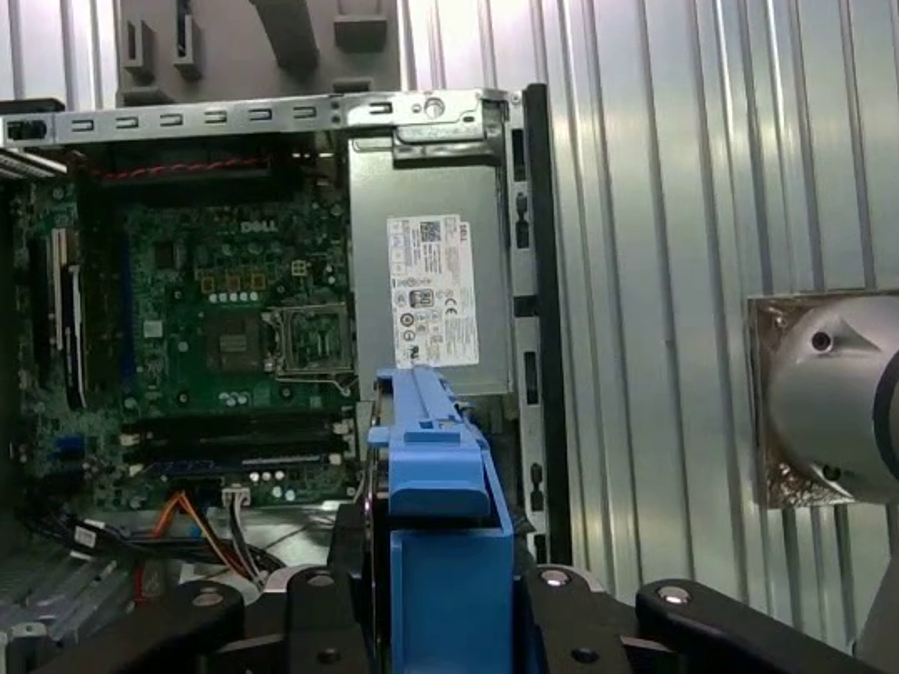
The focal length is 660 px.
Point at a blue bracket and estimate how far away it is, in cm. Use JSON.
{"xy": [451, 561], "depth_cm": 11.7}
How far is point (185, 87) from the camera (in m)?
0.493
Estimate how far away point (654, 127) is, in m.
0.507
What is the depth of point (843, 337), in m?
0.454
